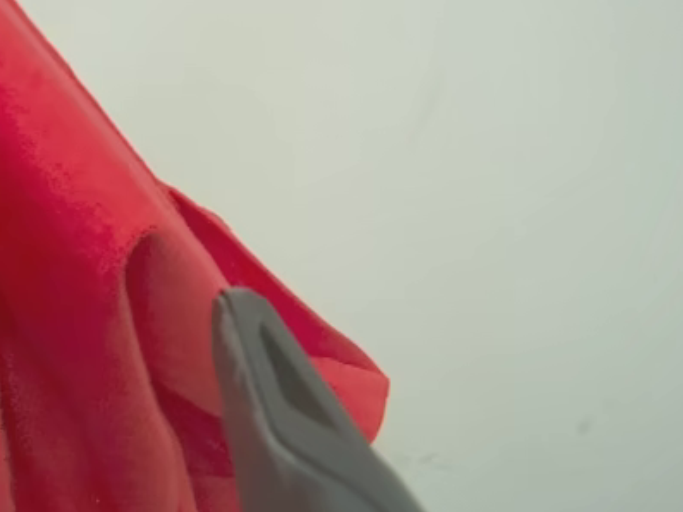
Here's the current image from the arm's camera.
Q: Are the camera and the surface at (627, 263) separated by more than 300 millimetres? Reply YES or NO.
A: YES
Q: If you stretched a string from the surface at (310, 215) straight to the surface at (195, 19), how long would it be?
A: about 168 millimetres
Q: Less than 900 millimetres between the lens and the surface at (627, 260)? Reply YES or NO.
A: YES
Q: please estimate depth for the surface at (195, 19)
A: about 622 millimetres
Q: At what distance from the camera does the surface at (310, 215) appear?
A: about 646 millimetres
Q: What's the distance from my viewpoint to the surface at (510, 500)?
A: about 672 millimetres
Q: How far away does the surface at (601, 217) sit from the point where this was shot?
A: about 597 millimetres
